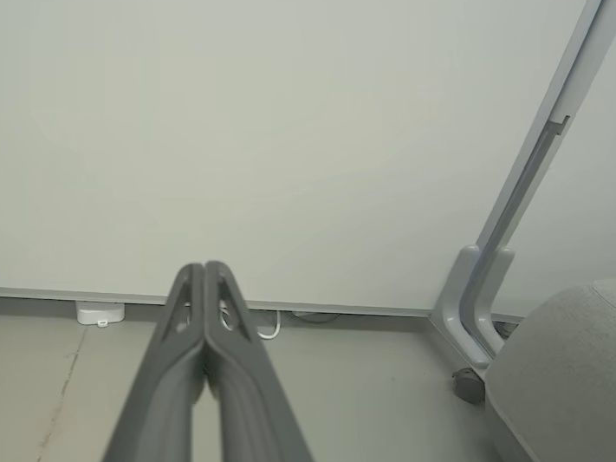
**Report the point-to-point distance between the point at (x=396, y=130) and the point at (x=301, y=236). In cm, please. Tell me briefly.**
About 23.9 centimetres.

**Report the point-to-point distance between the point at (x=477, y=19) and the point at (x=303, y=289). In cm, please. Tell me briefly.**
About 53.1 centimetres.

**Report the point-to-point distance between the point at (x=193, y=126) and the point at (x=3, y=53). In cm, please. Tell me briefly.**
About 29.0 centimetres.

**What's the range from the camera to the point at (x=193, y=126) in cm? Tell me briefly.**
Somewhere near 65.2 centimetres.

